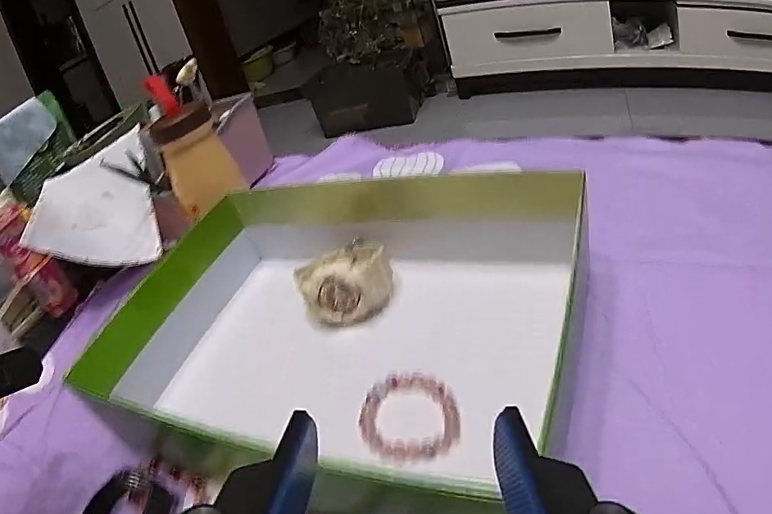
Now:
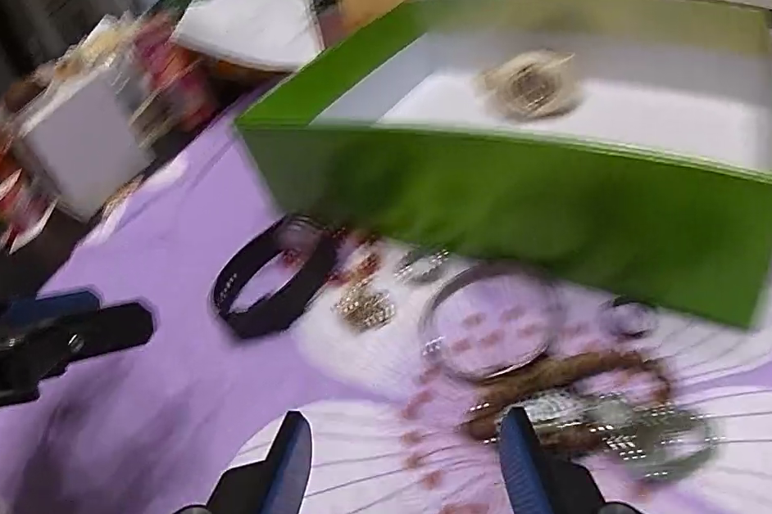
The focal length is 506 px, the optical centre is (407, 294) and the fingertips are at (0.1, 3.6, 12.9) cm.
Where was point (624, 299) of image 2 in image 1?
out of view
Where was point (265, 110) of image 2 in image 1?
[79, 373]
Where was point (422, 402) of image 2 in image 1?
out of view
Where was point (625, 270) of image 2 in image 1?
out of view
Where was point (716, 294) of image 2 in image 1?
out of view
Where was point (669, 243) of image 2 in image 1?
[446, 495]
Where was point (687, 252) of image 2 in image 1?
[464, 500]
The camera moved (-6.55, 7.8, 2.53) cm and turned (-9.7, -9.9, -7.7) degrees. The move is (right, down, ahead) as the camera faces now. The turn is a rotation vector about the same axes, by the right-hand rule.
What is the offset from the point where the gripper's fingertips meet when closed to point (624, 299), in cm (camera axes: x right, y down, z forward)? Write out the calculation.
In image 1: out of view, so can't triangulate
Depth by eye ~ 20.0 cm
Right of the camera ~ 9.2 cm
Down from the camera ~ 0.2 cm
Offset = (right, down, depth) - fingertips = (9.2, 0.2, 20.0) - (0.1, 3.6, 12.9) = (9.1, -3.4, 7.1) cm
Between the fingers? no
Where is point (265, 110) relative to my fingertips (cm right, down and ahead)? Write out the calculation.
In image 1: (79, 373)
Lens distortion: too large to triangulate
Depth by eye ~ 27.9 cm
Right of the camera ~ -8.5 cm
Down from the camera ~ -11.0 cm
Offset = (right, down, depth) - fingertips = (-8.5, -11.0, 27.9) - (0.1, 3.6, 12.9) = (-8.6, -14.6, 15.0) cm
Between the fingers? no
